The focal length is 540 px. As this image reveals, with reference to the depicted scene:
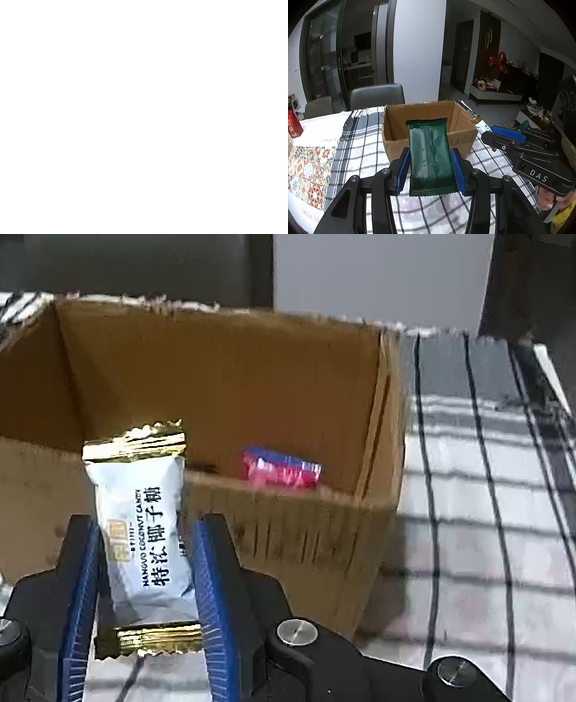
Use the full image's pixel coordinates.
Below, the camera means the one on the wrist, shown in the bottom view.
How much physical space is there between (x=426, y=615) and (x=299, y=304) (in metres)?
1.231

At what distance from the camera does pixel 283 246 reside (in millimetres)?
1337

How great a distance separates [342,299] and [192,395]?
45.19 inches

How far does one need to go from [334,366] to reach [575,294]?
8.923 ft

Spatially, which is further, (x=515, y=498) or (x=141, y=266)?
(x=141, y=266)

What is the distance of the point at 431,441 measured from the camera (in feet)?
1.558

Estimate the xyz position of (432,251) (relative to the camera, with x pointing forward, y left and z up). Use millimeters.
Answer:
(1283, -399, 530)

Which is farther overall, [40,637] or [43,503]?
[43,503]

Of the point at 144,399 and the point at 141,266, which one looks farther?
the point at 141,266

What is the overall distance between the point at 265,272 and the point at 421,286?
42.8 centimetres

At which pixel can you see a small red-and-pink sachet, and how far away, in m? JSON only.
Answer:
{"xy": [282, 467], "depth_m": 0.382}

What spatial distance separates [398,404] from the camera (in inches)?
10.34

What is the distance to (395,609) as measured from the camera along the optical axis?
34.9 centimetres

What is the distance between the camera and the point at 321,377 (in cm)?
34.1

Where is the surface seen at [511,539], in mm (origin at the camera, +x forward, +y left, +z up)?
(393, -176, -59)

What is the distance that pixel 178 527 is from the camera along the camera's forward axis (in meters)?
0.124

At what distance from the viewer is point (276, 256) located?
4.475 ft

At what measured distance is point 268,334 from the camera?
1.068 feet
